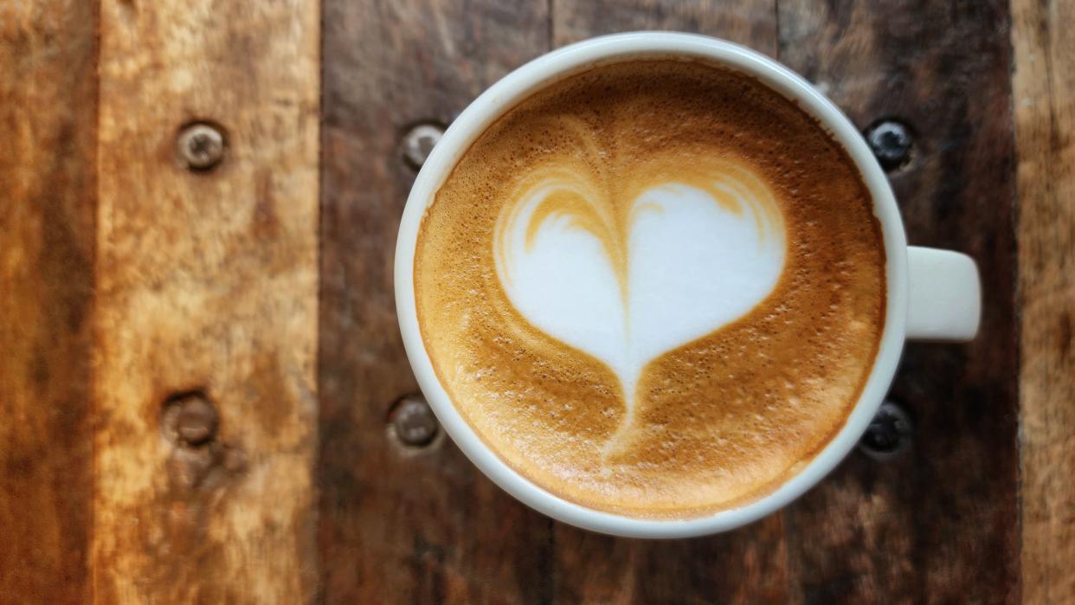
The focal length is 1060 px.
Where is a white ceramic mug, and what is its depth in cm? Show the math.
Pixel: (911, 273)
Opposite edges: (400, 230), (976, 316)
Size in pixels = sqrt((976 - 400)^2 + (316 - 230)^2) = 582 px
Real size ≈ 11.5 cm
Depth = focal length * real size / size in pixels = 1060 * 11.5 / 582 = 20.9 cm
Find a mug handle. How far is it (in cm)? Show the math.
Pixel: (942, 296)
Opposite edges: (934, 248), (949, 342)
Size in pixels = sqrt((949 - 934)^2 + (342 - 248)^2) = 95 px
Real size ≈ 1.9 cm
Depth = focal length * real size / size in pixels = 1060 * 1.9 / 95 = 21.2 cm
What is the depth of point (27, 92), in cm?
24.4
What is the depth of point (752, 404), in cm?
21.9
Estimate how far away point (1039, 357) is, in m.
0.244
